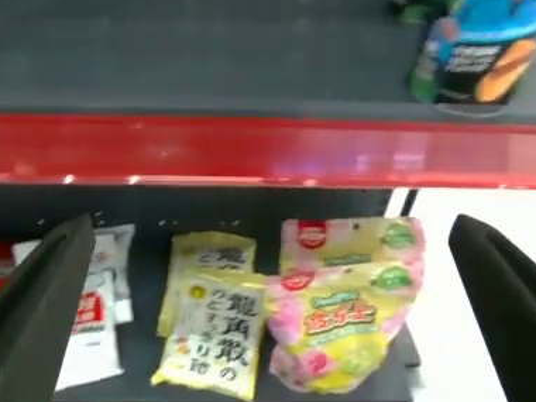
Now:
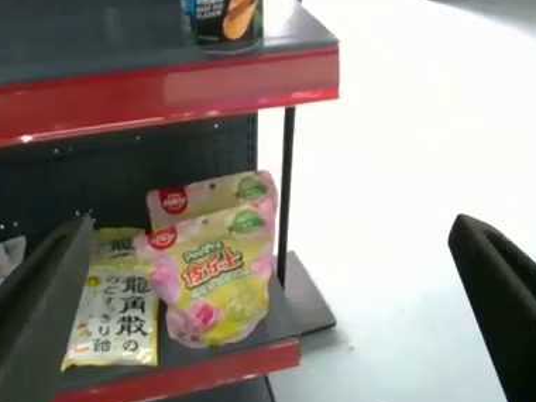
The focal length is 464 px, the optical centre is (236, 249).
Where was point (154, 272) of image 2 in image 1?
[276, 312]
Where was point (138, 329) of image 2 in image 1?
[239, 357]
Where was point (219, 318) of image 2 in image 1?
[331, 368]
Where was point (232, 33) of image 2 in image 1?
[486, 93]
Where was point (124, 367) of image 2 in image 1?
[218, 395]
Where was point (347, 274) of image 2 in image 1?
[439, 313]
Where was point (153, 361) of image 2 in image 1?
[248, 396]
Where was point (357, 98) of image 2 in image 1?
hidden
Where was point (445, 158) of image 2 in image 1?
out of view
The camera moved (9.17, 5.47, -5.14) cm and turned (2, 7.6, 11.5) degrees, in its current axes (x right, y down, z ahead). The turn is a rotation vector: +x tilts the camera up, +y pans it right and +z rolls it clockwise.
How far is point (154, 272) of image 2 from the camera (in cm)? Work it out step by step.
Match in image 1: (276, 312)
Lens distortion: small
With the camera's turn undone = (276, 312) rotated by (-2, -7.6, -11.5) degrees = (228, 325)
Disparity in x = 228 - 154 = 74 px
Pixels from centre = 228 - 236 = -8 px
Depth = (focal length * move right - pixels from centre * move ahead) / disparity = (464 * 9.17 - (-8) * (-5.14)) / 74 = (4254.88 - 41.12) / 74 = 4213.76 / 74 = 56.9 cm
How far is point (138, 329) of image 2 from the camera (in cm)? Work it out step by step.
Match in image 1: (239, 357)
Lens distortion: small
With the camera's turn undone = (239, 357) rotated by (-2, -7.6, -11.5) degrees = (201, 378)
Disparity in x = 201 - 138 = 63 px
Pixels from centre = 201 - 236 = -35 px
Depth = (focal length * move right - pixels from centre * move ahead) / disparity = (464 * 9.17 - (-35) * (-5.14)) / 63 = (4254.88 - 179.9) / 63 = 4074.98 / 63 = 64.7 cm
